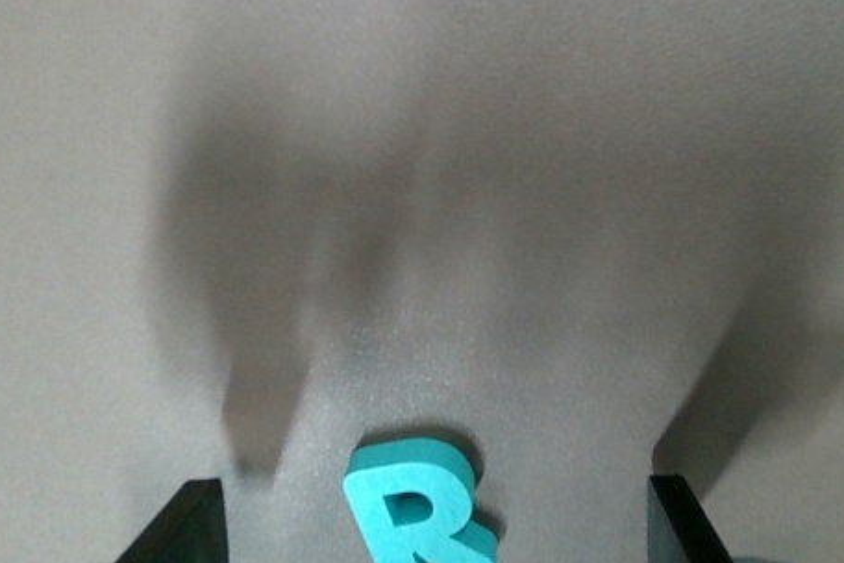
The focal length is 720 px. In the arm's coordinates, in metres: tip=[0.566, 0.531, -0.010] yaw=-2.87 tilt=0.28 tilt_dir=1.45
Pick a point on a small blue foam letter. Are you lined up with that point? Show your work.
Small blue foam letter: pixel (409, 489)
Going straight down, the gripper lands at: (437, 486)
Offset right in the picture: about -0.002 m
Offset up in the picture: about 0.016 m
Picture right, in the arm's axes = (cos(yaw), sin(yaw)) = (cos(-2.87), sin(-2.87)) = (-0.963, -0.268)
Picture up, in the arm's axes = (-sin(yaw), cos(yaw)) = (0.268, -0.963)
Move = offset right * picture right + offset up * picture up = -0.002 * (-0.963, -0.268) + 0.016 * (0.268, -0.963) = (0.006, -0.015) m
Goal = tip + move = (0.566, 0.531) + (0.006, -0.015) = (0.572, 0.516) m
Distance to move = sqrt(0.006^2 + (-0.015)^2) = 0.016 m
Lined up (within 0.02 m)? 0.016 < 0.02, so yes
